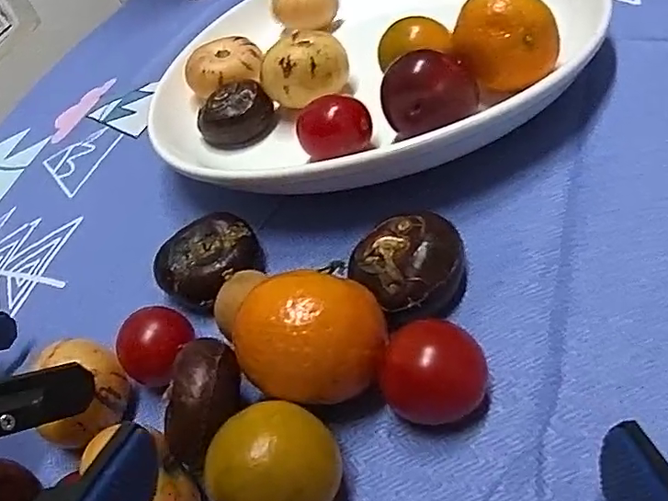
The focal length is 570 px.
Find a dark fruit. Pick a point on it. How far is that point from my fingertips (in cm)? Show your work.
Where the fingertips would meet: at (382, 430), depth ≈ 12.9 cm
Dark fruit: at (214, 247), depth ≈ 22.1 cm
Ahead = object depth − fingertip depth = 22.1 − 12.9 = 9.2 cm
Right of the fingertips ≈ -6.7 cm
Down from the fingertips ≈ -4.7 cm
Distance = √(ahead² + right² + down²) = √(9.2² + (-6.7)² + (-4.7)²) = 12.3 cm
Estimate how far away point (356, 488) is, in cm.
15.8
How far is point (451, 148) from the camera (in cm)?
20.4
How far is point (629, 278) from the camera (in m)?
0.174
